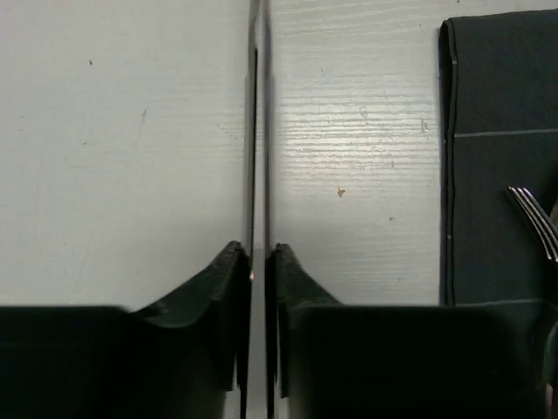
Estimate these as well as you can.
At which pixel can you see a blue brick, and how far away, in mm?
I can't tell, because I don't see any blue brick.
Report the depth value at the dark placemat. Reply in plain English.
In camera coordinates, the dark placemat has a depth of 174 mm.
